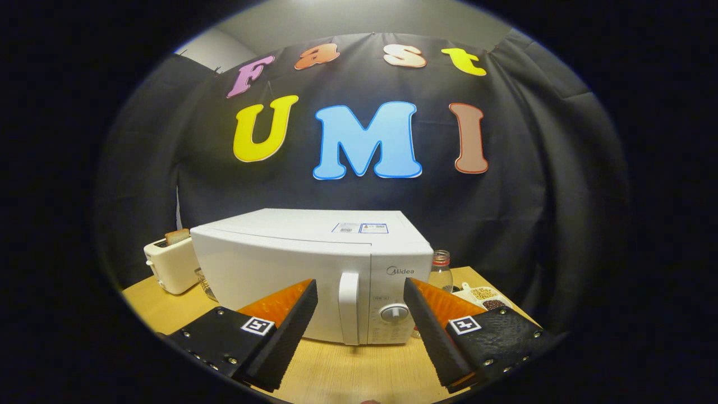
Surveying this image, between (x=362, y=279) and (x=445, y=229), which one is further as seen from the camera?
(x=445, y=229)

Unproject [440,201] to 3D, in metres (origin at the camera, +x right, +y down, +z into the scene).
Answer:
(0.241, -0.030, 0.548)

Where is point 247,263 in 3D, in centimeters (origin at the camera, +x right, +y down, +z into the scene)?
(-15.3, 8.1, 19.6)

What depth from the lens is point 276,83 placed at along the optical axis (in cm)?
56.7

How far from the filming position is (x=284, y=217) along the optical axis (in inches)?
13.62

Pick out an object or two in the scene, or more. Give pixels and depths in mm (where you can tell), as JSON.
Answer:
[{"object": "microwave", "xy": [313, 270], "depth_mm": 193}, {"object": "wooden table", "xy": [348, 371]}, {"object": "toaster", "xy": [171, 267]}, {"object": "vertical door handle", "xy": [349, 307], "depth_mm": 179}, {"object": "glass bottle", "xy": [441, 272]}]

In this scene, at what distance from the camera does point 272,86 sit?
0.57m

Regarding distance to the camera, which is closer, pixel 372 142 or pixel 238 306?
pixel 238 306

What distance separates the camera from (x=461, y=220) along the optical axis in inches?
21.46

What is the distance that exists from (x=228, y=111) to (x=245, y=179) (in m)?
0.47

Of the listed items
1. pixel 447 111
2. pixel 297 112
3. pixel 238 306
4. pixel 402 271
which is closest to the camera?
pixel 402 271

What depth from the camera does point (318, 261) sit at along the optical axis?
19.1 cm

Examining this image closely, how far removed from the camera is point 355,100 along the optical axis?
1.766ft

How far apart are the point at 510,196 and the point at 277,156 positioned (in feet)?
2.79

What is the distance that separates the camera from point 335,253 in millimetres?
189

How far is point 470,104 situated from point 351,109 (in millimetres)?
446

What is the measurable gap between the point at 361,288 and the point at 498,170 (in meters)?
0.62

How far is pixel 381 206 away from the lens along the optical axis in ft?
1.87
